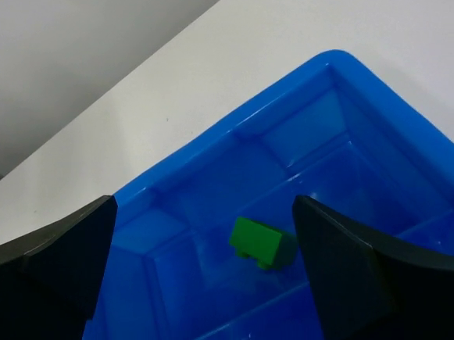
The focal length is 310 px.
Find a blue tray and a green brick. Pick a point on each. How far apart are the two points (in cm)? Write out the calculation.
Blue tray: pixel (327, 135), depth ≈ 20.8 cm
Green brick: pixel (272, 245), depth ≈ 19.1 cm
Gap in the image plane ≈ 8.1 cm
Depth gap = 20.8 - 19.1 = 1.7 cm
Straight-line distance = √(gap in the image plane² + depth gap²) = √(8.1² + 1.7²) = 8.3 cm
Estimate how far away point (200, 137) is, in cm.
17.8
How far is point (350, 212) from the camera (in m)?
0.195
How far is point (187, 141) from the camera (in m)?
0.301
